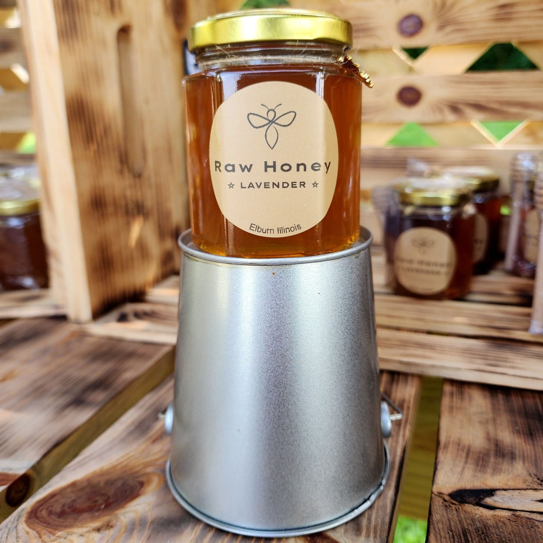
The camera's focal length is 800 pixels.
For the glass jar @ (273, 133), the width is 7.0 cm.
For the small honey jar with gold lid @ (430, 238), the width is 6.1 cm.
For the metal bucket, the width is 8.6 cm.
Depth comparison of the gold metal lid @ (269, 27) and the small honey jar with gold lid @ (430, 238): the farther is the small honey jar with gold lid.
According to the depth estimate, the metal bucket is 33.6 cm from the camera.
